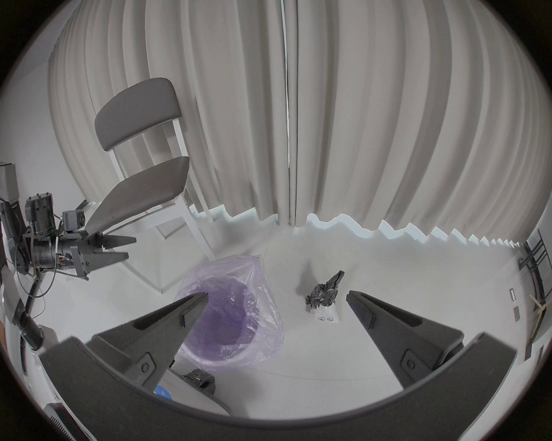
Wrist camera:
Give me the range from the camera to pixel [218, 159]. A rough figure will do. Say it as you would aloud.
twenty-five inches

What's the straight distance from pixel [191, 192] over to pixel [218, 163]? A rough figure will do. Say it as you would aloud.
twelve inches

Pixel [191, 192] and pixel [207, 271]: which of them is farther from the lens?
pixel [191, 192]

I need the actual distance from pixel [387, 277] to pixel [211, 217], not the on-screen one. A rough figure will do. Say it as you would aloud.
thirty-nine inches

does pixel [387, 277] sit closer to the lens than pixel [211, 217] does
yes

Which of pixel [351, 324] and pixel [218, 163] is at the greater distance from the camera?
pixel [218, 163]

